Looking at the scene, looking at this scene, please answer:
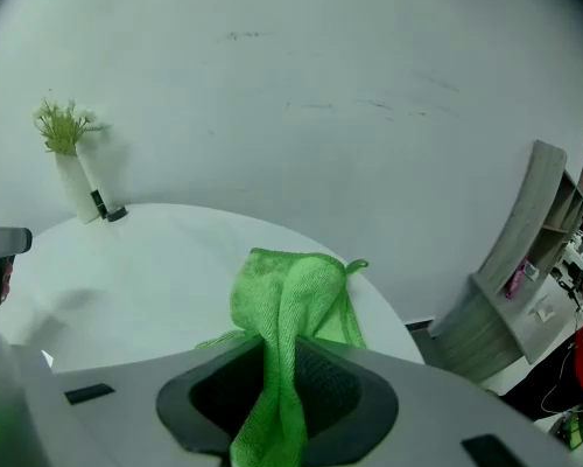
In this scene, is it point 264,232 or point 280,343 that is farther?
point 264,232

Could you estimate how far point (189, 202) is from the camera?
398 millimetres

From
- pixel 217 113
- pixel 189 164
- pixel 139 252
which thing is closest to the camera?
pixel 139 252

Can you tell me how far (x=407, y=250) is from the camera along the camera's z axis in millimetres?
502

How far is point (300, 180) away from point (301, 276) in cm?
30.4

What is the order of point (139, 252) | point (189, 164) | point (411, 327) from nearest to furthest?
point (139, 252) → point (189, 164) → point (411, 327)

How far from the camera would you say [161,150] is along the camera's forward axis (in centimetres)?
33.0

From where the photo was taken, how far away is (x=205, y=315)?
0.435 ft

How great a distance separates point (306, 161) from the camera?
36.9 cm

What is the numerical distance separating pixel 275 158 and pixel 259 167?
0.132 ft

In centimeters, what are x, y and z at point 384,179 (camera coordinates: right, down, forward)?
(21.9, -13.1, 39.1)

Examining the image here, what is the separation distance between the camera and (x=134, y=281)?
0.523 feet

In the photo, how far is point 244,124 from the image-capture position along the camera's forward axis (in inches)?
12.72

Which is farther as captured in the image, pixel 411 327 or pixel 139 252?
pixel 411 327

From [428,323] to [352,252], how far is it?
79.1 centimetres

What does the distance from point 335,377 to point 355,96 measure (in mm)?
428

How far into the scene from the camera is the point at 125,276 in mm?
166

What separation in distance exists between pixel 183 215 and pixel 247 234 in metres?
0.153

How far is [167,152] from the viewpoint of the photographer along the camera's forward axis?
33.4 cm

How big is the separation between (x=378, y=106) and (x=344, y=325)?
1.336 feet

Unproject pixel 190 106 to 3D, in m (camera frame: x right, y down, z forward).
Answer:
(-0.201, -0.266, 0.293)

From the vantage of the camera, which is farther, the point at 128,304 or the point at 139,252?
the point at 139,252

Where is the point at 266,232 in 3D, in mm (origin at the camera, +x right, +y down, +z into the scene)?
(-34, -1, 238)
